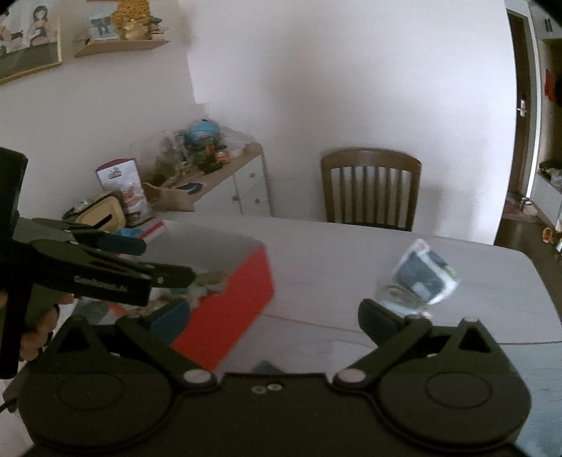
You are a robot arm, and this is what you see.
The plastic-wrapped dark pouch at (x=425, y=274) is at a depth of 14.7 inches.
Depth-wise, pixel (x=214, y=94) exceeds pixel (x=204, y=326) by 34.1 inches.
Pixel (x=366, y=310) has a depth from the camera of 4.4 inches.
Relative to the camera, the red-and-white cardboard box at (x=242, y=292) sits at a depth of 14.5 inches.
As the crow flies, the red-and-white cardboard box at (x=242, y=292) to the plastic-wrapped dark pouch at (x=425, y=274) is 11.4 inches.
Relative to the camera, pixel (x=422, y=64) sits at a depth of 30.4 inches.
From the viewpoint of this photo, pixel (x=312, y=196) is 51.8 inches away.
The distance from the camera to pixel (x=330, y=145) is 44.9 inches.
